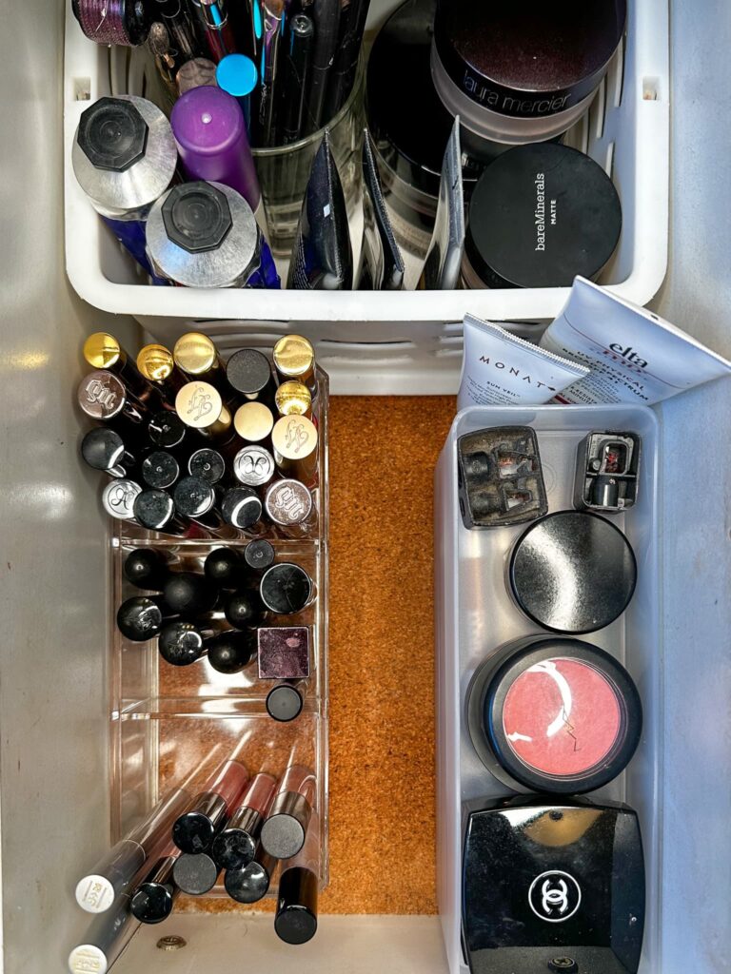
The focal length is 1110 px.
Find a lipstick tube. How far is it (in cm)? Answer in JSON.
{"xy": [129, 855], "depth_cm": 44.3}
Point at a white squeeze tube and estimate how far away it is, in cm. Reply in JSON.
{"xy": [509, 368], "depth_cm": 40.4}
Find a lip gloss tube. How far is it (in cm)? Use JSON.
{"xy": [300, 891], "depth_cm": 42.5}
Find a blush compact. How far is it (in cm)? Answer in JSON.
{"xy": [553, 716], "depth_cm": 41.9}
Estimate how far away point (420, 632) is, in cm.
51.8
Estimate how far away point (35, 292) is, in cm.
40.2
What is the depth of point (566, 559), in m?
0.429
